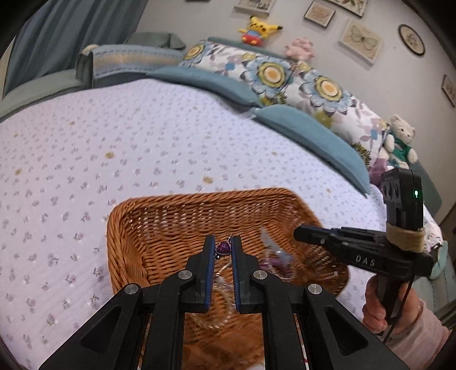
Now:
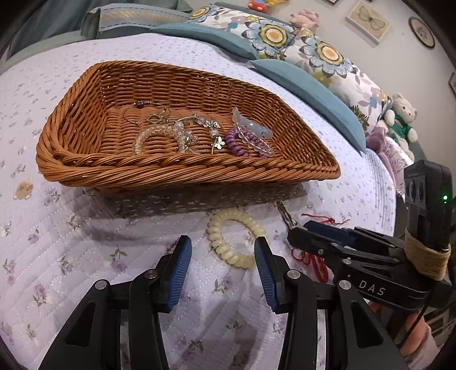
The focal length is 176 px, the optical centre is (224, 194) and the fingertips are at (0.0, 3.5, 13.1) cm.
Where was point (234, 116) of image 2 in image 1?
[262, 241]
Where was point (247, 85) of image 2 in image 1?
[269, 194]
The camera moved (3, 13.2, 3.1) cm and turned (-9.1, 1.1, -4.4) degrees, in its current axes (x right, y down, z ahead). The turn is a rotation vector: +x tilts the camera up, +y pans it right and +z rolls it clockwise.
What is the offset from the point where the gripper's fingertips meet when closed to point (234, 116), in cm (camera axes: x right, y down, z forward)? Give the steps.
Match in image 1: (262, 241)
Lens distortion: small
With the camera's turn undone = (262, 241) rotated by (9.1, -1.1, 4.4) degrees = (255, 214)
Parallax in y = 214 - 116 = 98 px
Pixels from centre = 214 - 194 = 20 px
Depth = (focal length * move down - pixels from centre * move ahead) / parallax = (176 * 13.2 - 20 * 3.1) / 98 = (2323.2 - 62) / 98 = 2261.2 / 98 = 23.1 cm
Right of the camera: about 1.4 cm
Down from the camera: about -11.0 cm
Offset = (right, down, depth) - fingertips = (1.4, -11.0, 23.1) - (0.0, 3.5, 13.1) = (1.4, -14.5, 10.0) cm
If I closed now, would that point be between the fingertips? no
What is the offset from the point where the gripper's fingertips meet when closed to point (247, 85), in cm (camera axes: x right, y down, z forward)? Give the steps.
Match in image 1: (269, 194)
Lens distortion: too large to triangulate
Estimated depth: about 23.5 cm
Right of the camera: about 3.6 cm
Down from the camera: about -17.0 cm
Offset = (right, down, depth) - fingertips = (3.6, -17.0, 23.5) - (0.0, 3.5, 13.1) = (3.6, -20.5, 10.4) cm
If I closed now, would that point be between the fingertips? no
